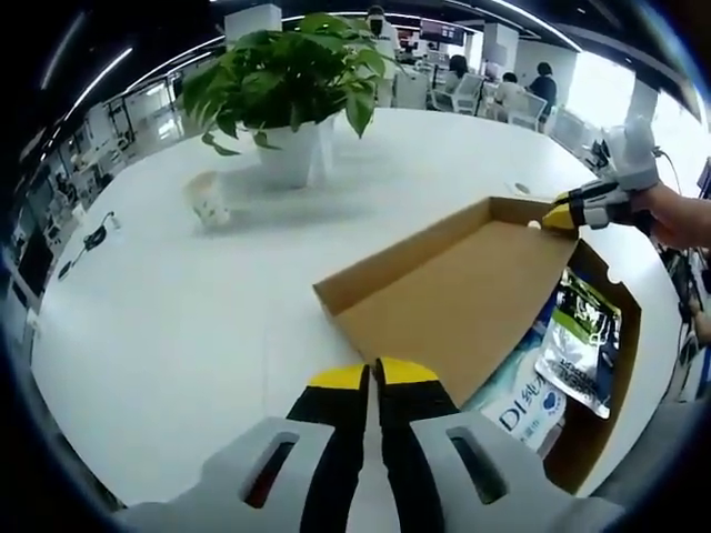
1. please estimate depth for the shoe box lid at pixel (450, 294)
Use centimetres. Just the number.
20.9
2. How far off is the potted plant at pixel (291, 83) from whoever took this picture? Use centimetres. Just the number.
24.4
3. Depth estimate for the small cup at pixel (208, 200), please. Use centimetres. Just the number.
30.0
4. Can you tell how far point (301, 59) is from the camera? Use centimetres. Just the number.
22.5
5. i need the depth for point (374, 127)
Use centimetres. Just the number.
63.2
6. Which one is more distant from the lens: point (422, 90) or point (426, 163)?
point (422, 90)
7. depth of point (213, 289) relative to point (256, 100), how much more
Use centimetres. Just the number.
3.9
